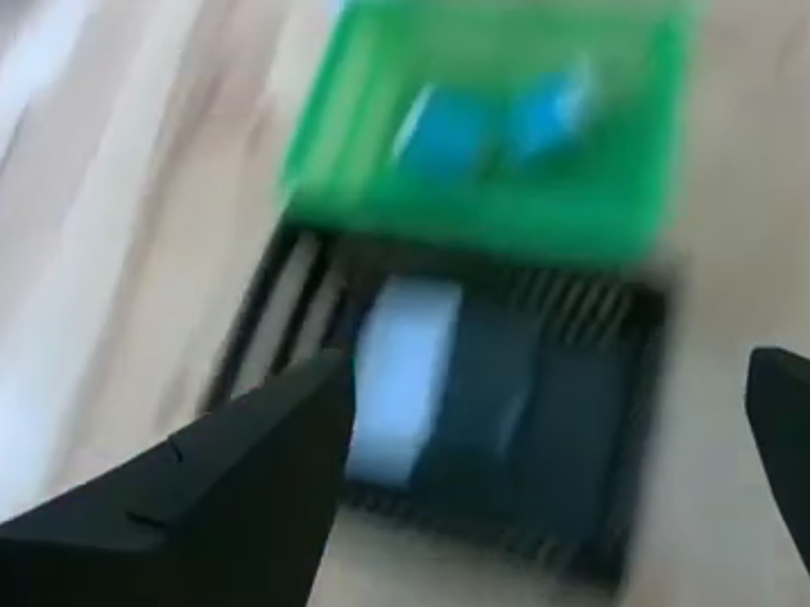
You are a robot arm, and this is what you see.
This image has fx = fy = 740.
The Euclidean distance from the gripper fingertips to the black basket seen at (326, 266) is 8.4in.
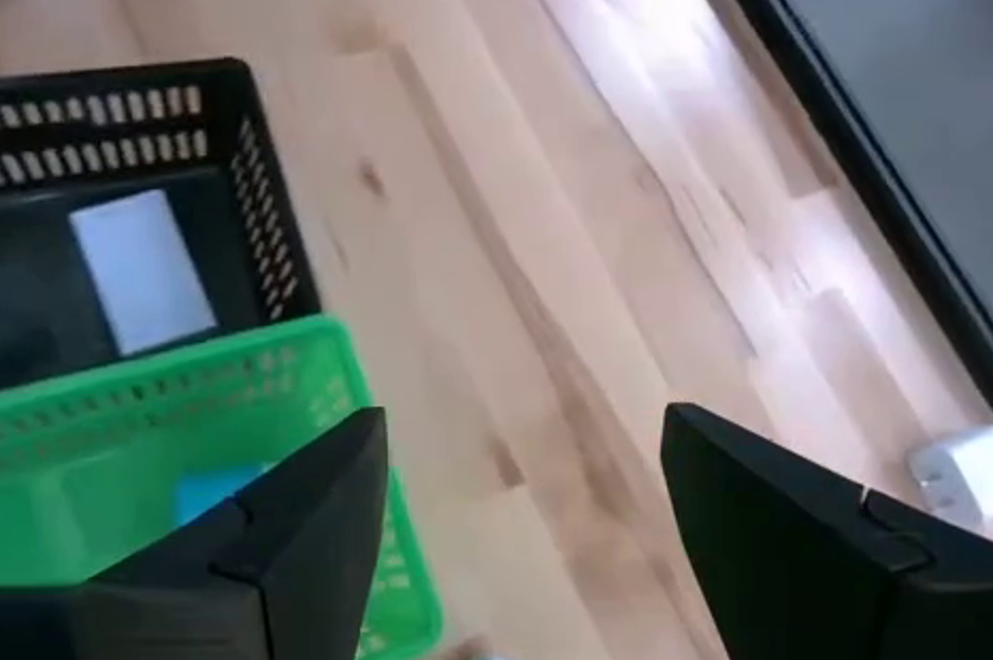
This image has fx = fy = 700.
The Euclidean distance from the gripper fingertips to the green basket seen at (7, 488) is 8.7in.
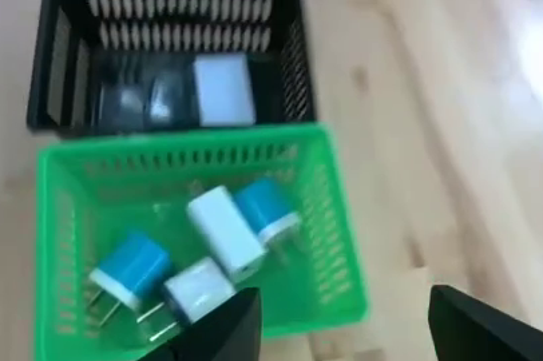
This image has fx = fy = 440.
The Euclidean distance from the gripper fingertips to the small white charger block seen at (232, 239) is 5.6in.
